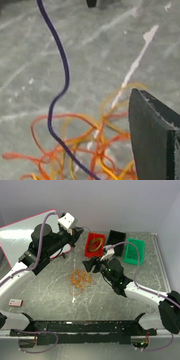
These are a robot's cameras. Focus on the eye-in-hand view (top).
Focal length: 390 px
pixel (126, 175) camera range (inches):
13.5
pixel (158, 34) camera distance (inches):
15.5
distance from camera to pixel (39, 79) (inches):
16.6
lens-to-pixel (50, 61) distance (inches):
16.9
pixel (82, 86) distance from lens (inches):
15.7
